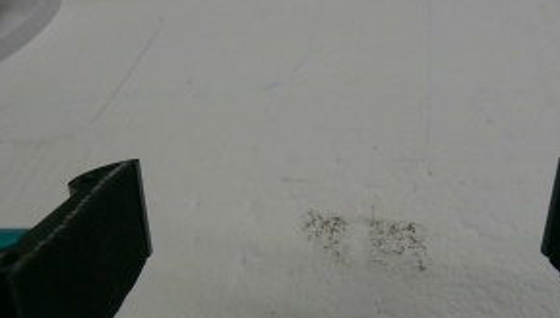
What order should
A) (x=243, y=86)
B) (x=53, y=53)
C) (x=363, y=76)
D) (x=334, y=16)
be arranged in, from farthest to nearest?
(x=53, y=53) > (x=334, y=16) > (x=243, y=86) > (x=363, y=76)

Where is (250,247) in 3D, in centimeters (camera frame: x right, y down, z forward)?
(-1.2, 3.7, 18.0)

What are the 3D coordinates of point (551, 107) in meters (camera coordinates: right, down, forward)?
(0.122, -0.023, 0.183)

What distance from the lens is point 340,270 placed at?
0.162 metres

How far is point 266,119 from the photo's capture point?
229mm

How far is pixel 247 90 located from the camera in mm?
251

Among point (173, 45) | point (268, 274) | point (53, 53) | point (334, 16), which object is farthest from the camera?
point (53, 53)

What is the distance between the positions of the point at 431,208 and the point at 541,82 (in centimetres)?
8.8

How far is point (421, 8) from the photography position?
0.256m

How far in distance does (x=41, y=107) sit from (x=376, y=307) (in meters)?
0.267

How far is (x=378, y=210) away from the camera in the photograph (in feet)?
0.571

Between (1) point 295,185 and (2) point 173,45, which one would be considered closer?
(1) point 295,185

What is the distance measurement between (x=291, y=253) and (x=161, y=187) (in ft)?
0.272

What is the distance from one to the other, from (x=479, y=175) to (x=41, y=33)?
0.382m

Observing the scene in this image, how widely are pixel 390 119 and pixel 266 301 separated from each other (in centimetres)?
10.4

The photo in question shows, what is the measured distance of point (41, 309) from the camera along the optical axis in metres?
0.062

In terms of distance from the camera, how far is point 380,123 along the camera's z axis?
8.06 inches

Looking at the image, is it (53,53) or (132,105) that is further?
(53,53)

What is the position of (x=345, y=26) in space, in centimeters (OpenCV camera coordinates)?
(4.2, -8.4, 26.5)

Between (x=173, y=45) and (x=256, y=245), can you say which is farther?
(x=173, y=45)

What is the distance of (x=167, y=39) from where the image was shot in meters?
0.315

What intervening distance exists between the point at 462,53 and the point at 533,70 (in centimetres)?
3.7

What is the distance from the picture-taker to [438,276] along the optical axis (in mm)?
150
